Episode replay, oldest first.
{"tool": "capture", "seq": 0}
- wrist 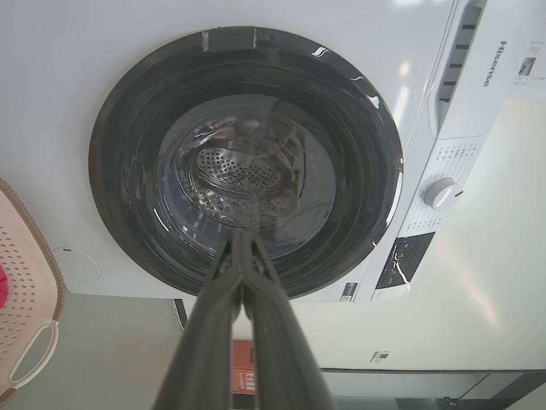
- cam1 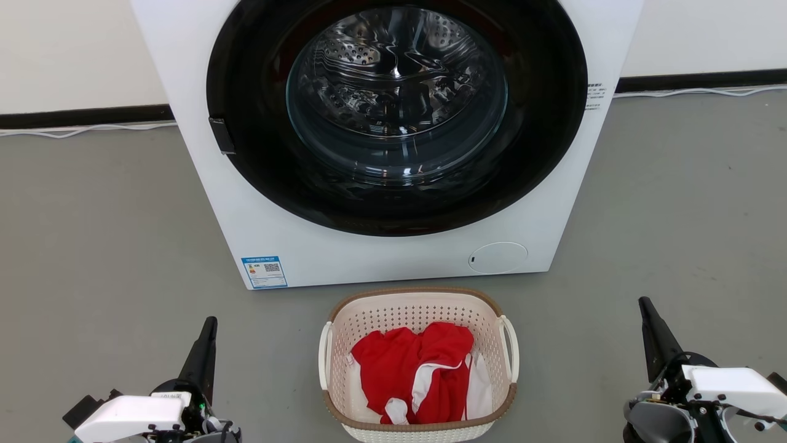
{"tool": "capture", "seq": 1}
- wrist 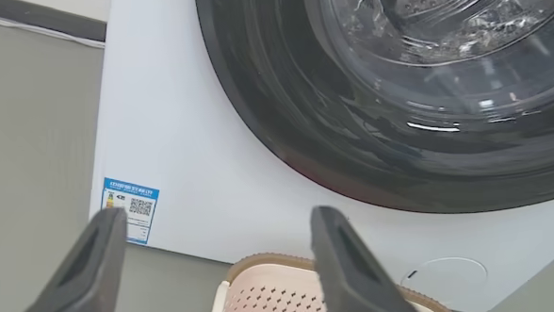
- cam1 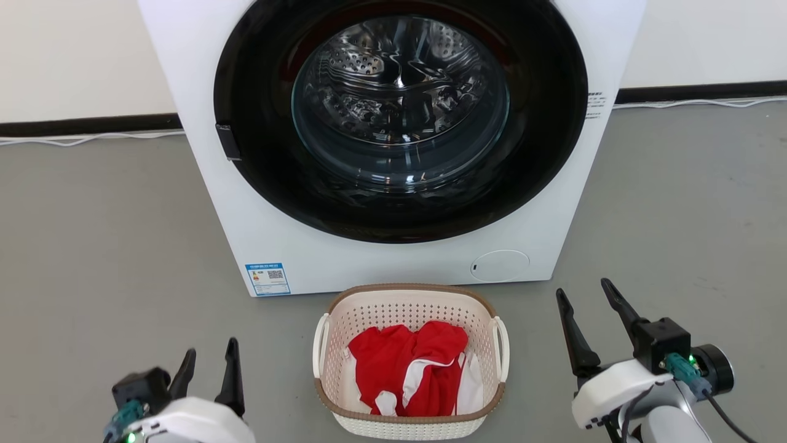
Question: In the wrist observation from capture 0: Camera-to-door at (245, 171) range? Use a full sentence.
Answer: The camera's distance to the door at (245, 171) comes out to 49.9 cm.

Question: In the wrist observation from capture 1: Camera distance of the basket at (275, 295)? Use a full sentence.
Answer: From the lens, the basket at (275, 295) is about 55.4 cm away.

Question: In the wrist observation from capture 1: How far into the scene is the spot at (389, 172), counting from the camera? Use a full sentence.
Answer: Along the camera's viewing axis, the spot at (389, 172) is 49.5 cm out.

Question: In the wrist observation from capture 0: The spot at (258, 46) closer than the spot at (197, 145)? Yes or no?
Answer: Yes.

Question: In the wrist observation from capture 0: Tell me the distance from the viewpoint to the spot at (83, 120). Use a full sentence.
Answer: Along the camera's viewing axis, the spot at (83, 120) is 38.6 cm out.

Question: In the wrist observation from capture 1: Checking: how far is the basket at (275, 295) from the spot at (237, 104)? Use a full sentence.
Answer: The straight-line distance between the basket at (275, 295) and the spot at (237, 104) is 24.8 cm.

